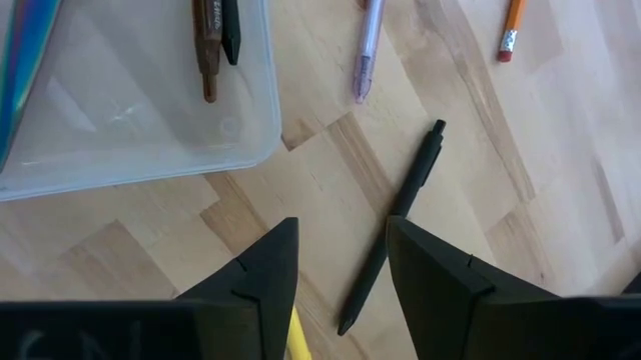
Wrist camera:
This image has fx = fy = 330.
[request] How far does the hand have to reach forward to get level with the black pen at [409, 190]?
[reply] 93 mm more.
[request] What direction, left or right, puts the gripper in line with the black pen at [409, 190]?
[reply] Right, I think.
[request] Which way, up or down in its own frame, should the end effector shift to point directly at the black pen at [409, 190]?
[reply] It's down.
